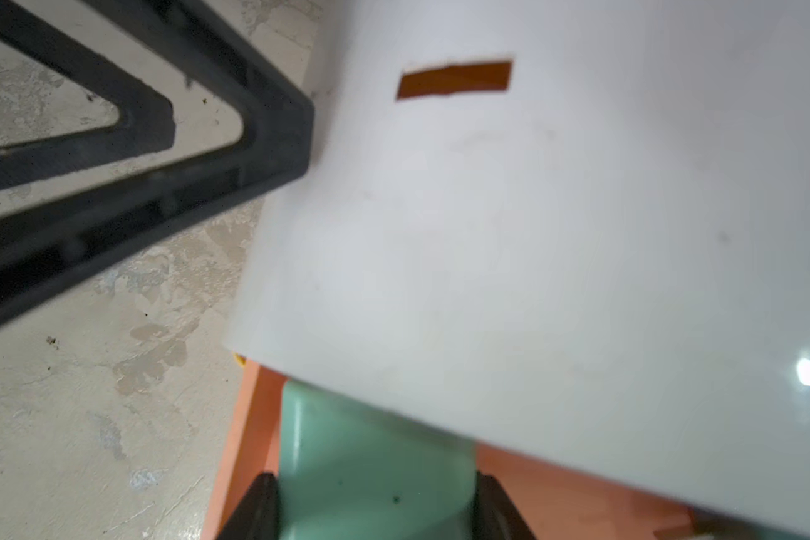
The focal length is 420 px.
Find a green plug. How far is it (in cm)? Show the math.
Location: (372, 514)
Opposite edges: (279, 499), (472, 511)
Span in the image = √((472 − 279)² + (511 − 499)²) = 193 px
Physical span ≈ 3.9 cm
Depth = focal length × physical span / span in the image = 420 × 3.9 / 193 = 8.5 cm
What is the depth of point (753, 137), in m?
0.062
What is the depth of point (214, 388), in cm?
31.3
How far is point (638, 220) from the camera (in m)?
0.062
